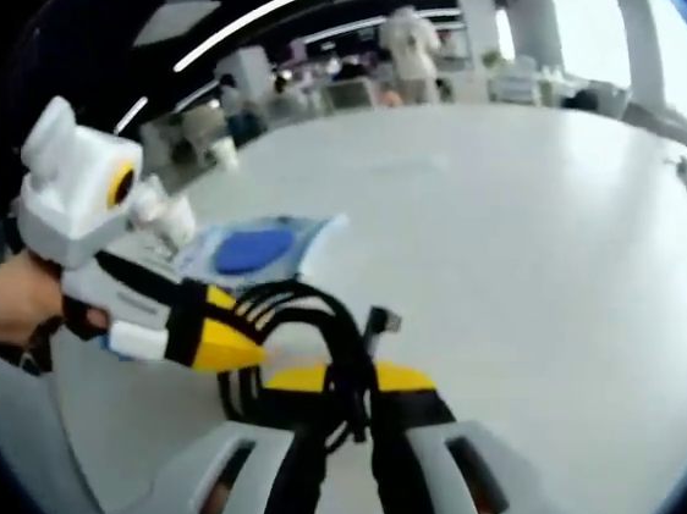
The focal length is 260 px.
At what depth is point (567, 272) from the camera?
15.7cm

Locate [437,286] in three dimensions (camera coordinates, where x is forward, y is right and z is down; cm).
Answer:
(19.2, 7.2, 2.3)

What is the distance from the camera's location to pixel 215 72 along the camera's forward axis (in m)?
3.757

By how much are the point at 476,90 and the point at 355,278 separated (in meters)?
2.970

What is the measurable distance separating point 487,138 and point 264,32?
5486 millimetres

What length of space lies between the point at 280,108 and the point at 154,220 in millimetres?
2862

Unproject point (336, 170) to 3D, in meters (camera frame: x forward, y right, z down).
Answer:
(0.429, -0.012, -0.149)

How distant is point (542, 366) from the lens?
117 mm

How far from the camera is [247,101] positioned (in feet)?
9.430

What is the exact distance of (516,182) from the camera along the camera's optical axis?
0.274m

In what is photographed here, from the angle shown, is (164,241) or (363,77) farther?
(363,77)

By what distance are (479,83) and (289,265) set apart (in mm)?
2989

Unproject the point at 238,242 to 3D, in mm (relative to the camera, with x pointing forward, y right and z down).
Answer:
(300, -127, -17)

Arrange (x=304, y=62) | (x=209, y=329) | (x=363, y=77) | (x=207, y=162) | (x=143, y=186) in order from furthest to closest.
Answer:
(x=207, y=162)
(x=304, y=62)
(x=363, y=77)
(x=143, y=186)
(x=209, y=329)

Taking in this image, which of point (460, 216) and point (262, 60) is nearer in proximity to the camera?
point (460, 216)

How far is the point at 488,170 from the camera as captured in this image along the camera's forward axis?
0.312m

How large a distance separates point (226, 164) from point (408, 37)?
2.135 metres

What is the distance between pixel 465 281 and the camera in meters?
0.188

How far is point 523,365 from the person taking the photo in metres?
0.123

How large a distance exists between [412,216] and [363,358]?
193 millimetres

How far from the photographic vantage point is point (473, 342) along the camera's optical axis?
0.148m

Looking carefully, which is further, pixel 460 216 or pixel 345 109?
pixel 345 109

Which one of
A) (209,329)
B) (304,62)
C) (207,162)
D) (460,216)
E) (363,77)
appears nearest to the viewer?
(209,329)
